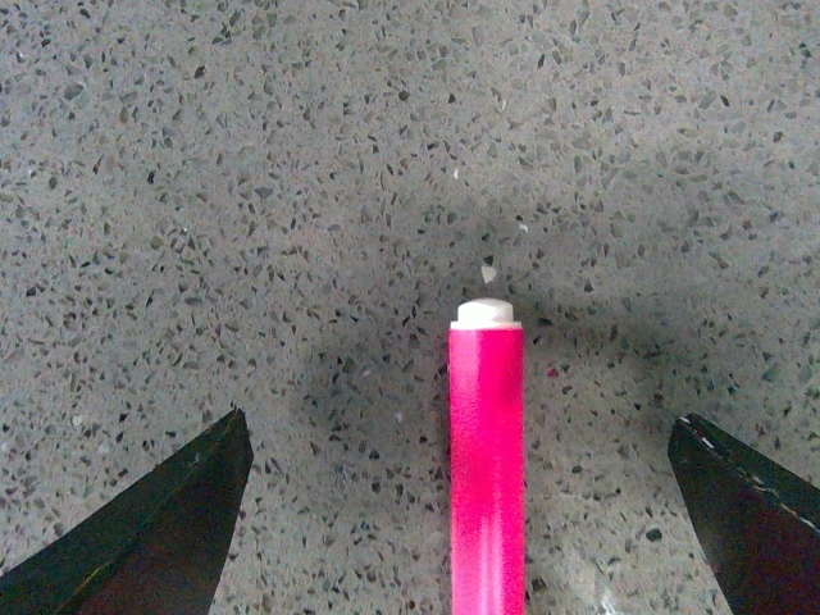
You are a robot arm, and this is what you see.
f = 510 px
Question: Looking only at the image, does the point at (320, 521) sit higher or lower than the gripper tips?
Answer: lower

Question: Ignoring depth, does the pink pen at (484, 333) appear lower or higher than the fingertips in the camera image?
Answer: higher

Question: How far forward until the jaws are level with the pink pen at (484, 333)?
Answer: 0.8 cm

